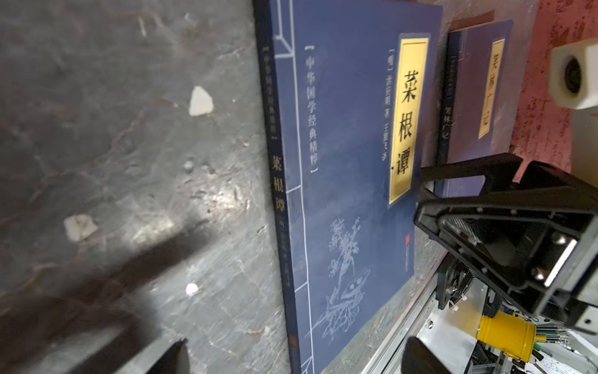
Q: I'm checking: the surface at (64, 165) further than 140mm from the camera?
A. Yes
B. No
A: B.
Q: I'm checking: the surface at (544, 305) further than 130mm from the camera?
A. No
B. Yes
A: B.
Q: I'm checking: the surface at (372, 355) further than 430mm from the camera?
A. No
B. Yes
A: A.
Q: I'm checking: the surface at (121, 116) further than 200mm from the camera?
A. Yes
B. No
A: B.
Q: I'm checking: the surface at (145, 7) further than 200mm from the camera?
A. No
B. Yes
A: A.
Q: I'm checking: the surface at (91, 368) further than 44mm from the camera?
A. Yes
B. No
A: A.
